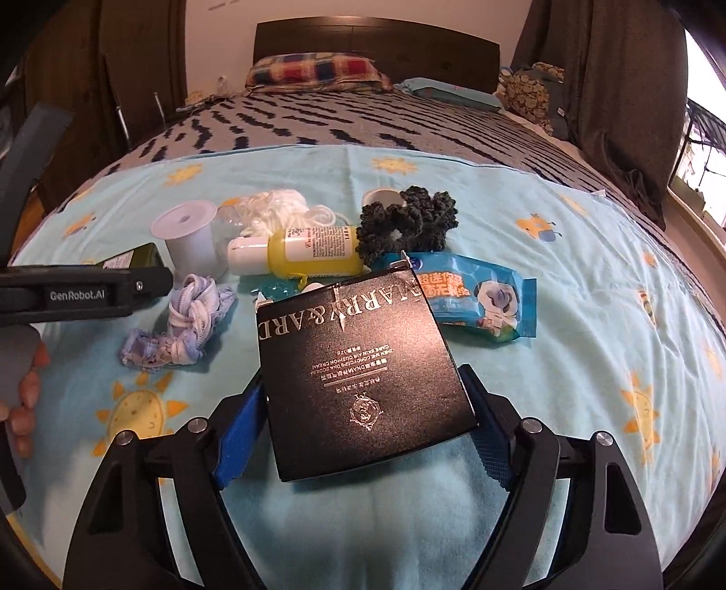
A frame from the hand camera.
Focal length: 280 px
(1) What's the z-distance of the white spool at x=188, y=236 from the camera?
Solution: ~13.9 cm
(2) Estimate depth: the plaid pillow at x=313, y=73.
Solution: ~94.6 cm
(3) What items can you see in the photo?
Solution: A black box, a blue packet, a yellow bottle with a white cap, a white spool, a dark fuzzy bundle, white yarn, a knotted lavender fabric piece and some pillows are in view.
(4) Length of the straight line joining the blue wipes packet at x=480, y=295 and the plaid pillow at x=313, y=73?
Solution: ~133.0 cm
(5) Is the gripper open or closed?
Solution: The gripper is partly open, with its jaws on either side of an item.
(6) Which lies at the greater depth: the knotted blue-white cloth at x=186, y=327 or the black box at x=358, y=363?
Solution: the knotted blue-white cloth
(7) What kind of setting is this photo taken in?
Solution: It is taken in a bedroom, looking across a bed toward its headboard.
